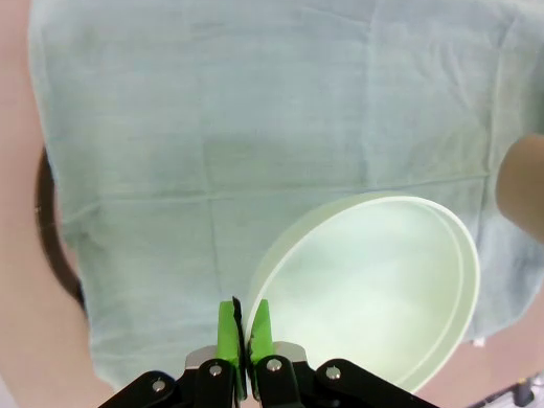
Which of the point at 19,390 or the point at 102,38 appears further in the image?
the point at 19,390

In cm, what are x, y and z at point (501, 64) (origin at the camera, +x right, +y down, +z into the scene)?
(17.9, -10.9, 24.6)

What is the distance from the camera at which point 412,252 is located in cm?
16.7

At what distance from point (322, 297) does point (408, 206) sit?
0.056m

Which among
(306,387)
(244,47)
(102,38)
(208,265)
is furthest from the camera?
(208,265)

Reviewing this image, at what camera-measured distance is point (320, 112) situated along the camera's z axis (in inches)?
9.35

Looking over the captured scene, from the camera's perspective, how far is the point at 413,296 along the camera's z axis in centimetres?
17.4

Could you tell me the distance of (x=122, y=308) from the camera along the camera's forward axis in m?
0.248

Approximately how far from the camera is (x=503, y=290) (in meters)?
0.312

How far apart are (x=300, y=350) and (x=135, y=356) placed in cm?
18.9

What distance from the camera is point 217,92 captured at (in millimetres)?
223

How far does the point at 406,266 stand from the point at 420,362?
0.056 meters

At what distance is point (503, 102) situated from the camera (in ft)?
0.848

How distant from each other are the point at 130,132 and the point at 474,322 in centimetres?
33.3

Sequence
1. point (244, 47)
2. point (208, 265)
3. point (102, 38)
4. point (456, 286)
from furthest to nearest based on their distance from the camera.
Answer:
point (208, 265) → point (244, 47) → point (102, 38) → point (456, 286)

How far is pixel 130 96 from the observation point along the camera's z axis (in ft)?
0.694

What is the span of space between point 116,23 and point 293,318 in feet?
0.609

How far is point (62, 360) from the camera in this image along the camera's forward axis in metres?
0.268

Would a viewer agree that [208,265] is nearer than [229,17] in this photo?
No

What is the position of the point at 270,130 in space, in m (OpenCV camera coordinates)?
(-0.001, -0.046, 0.236)

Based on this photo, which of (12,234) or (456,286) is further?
(12,234)

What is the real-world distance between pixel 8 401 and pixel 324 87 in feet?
1.309

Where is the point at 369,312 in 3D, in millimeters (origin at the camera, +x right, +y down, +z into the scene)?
(47, 53, 176)
